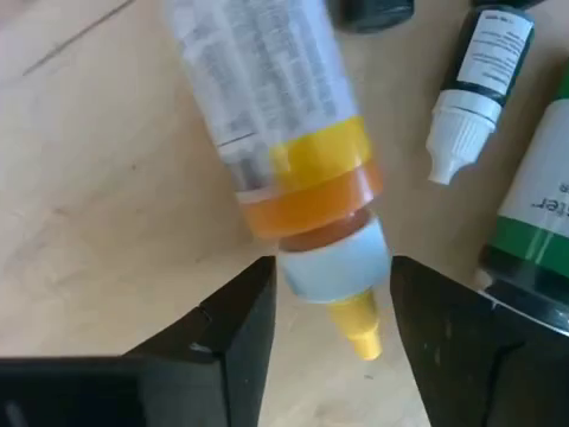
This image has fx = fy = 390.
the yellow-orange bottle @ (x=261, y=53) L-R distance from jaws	Left: 2.0 cm
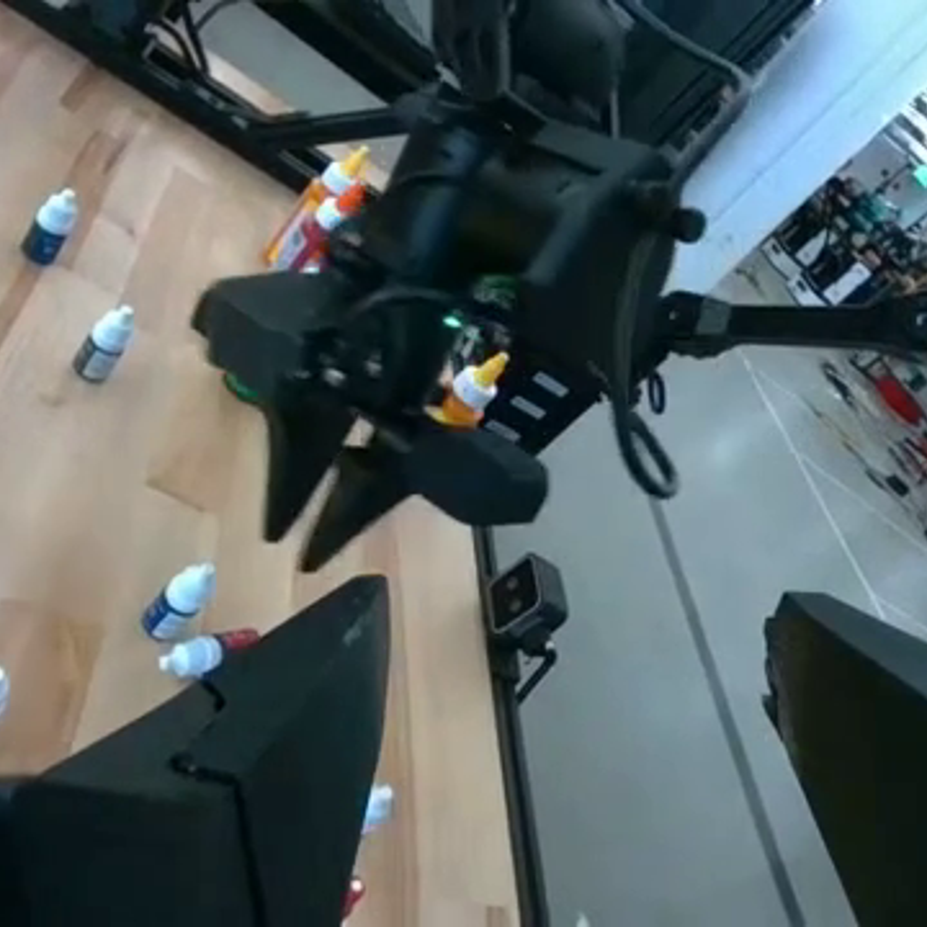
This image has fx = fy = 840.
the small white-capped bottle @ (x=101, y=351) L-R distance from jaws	Left: 22.5 cm
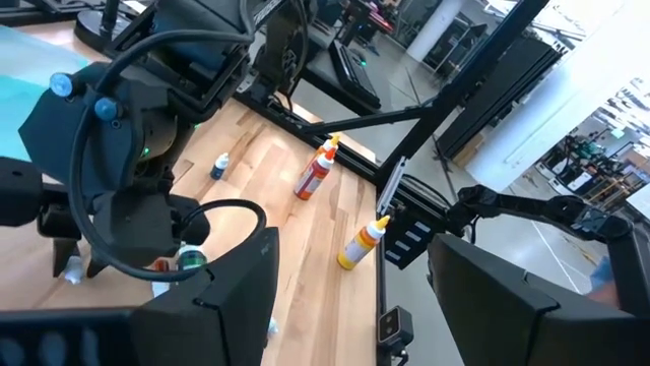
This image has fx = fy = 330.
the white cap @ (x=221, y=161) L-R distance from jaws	Left: 17.7 cm
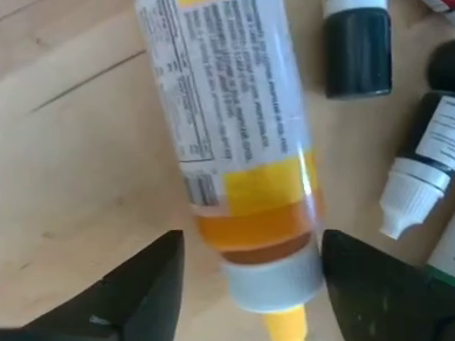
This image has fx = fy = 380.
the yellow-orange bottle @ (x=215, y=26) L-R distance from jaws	Left: 1.3 cm
